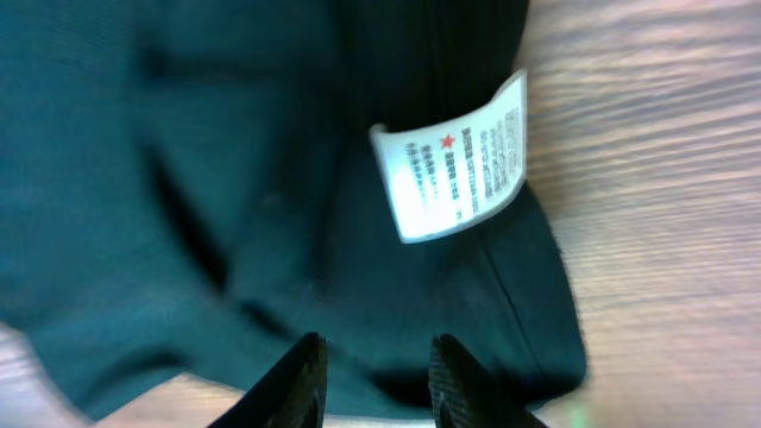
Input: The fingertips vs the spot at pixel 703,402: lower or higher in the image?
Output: Higher.
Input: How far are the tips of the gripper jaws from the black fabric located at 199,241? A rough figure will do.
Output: 10 cm.
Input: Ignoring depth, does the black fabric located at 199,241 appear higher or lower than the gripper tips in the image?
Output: Higher.
